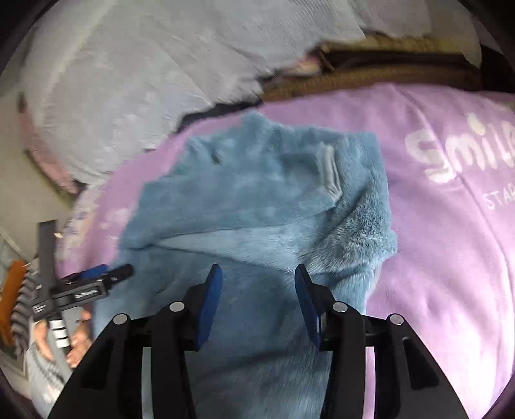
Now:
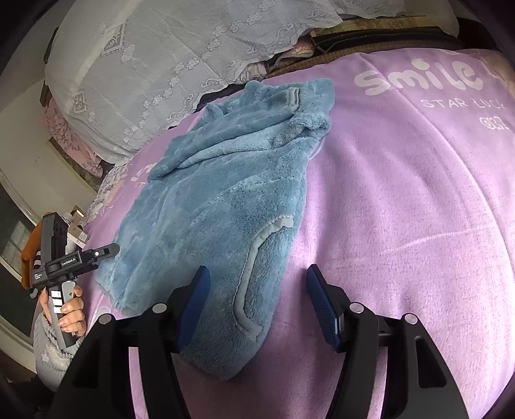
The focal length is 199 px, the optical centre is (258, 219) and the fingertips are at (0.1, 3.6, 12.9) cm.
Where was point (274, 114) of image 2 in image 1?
[305, 206]
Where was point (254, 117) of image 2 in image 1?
[267, 196]
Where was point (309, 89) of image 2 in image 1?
[351, 152]
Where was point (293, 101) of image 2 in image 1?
[332, 180]
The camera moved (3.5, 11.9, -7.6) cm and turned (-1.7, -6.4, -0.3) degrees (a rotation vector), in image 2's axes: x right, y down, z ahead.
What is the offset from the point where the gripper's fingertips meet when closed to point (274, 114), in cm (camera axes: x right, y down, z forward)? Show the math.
Match in image 1: (305, 206)
Lens distortion: too large to triangulate
Estimated depth ≈ 23.2 cm
Right of the camera ≈ 2.1 cm
Down from the camera ≈ -13.5 cm
Offset = (right, down, depth) − fingertips = (2.1, -13.5, 23.2) − (0.1, 3.6, 12.9) = (2.0, -17.1, 10.3) cm
Would the fingertips close on that exact spot? no
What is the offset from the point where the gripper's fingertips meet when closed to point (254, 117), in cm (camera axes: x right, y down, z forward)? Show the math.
Match in image 1: (267, 196)
Lens distortion: too large to triangulate
Estimated depth ≈ 25.7 cm
Right of the camera ≈ -0.6 cm
Down from the camera ≈ -14.5 cm
Offset = (right, down, depth) − fingertips = (-0.6, -14.5, 25.7) − (0.1, 3.6, 12.9) = (-0.7, -18.1, 12.8) cm
Would the fingertips close on that exact spot? no
